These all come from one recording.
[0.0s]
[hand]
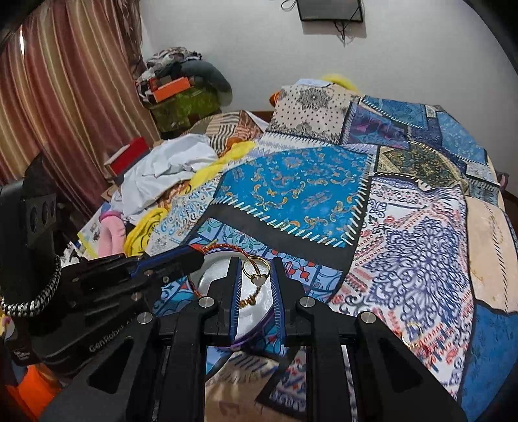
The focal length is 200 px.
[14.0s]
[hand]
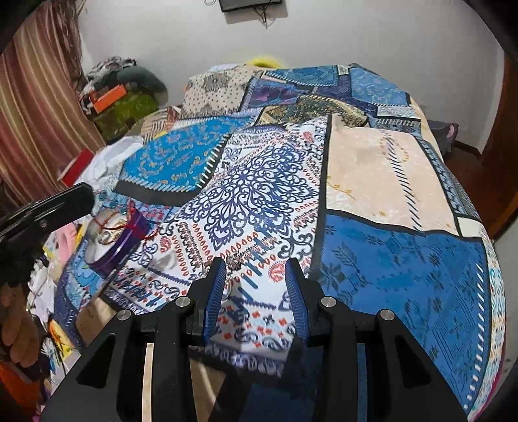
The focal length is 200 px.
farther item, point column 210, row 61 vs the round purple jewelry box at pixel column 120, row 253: Point column 210, row 61.
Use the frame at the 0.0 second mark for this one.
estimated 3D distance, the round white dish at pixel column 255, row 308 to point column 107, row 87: 194.9 cm.
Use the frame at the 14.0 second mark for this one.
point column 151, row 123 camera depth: 96.0 cm.
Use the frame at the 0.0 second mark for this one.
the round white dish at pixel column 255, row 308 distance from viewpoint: 16.4 cm.
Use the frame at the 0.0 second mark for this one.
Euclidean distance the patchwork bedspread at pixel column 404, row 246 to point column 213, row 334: 19.6 cm.
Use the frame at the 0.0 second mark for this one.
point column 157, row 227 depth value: 35.2 cm.
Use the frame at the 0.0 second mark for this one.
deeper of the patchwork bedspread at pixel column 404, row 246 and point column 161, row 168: Point column 161, row 168.
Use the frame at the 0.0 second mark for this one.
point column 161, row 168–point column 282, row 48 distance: 119.2 cm.
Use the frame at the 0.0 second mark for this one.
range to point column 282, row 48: 103.7 cm.
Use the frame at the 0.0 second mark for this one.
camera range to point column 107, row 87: 109.8 cm.
